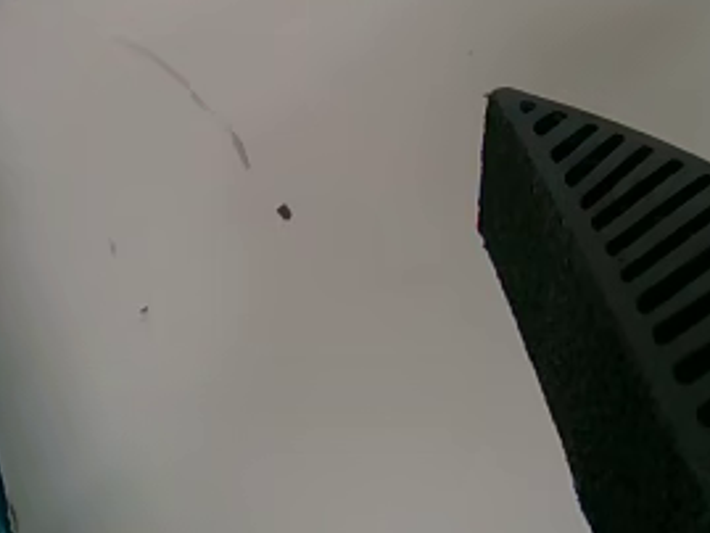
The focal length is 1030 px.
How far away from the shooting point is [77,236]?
0.369 m

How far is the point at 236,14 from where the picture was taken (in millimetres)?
375

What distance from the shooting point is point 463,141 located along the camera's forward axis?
1.020 feet

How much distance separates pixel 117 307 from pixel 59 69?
11.9 cm

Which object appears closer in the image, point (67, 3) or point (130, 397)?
point (130, 397)

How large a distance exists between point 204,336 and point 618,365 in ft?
0.799

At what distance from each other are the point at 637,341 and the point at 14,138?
35.8cm

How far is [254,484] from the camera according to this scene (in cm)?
30.0

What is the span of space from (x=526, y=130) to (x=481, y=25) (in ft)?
0.692

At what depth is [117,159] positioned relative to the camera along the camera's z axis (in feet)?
1.229

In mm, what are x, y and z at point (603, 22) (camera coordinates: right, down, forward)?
(73, -73, 304)

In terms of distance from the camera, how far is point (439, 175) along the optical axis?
1.018 feet

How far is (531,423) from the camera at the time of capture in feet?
0.890

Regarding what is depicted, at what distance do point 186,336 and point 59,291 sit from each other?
0.202 feet

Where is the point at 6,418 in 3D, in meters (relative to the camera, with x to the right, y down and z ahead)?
(-0.119, 0.051, 0.352)

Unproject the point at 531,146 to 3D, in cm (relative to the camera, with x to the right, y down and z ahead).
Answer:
(2.0, -1.4, 11.9)

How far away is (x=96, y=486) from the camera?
0.324 m

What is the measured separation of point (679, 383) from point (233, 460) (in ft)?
0.755

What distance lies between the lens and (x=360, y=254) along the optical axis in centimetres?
31.3
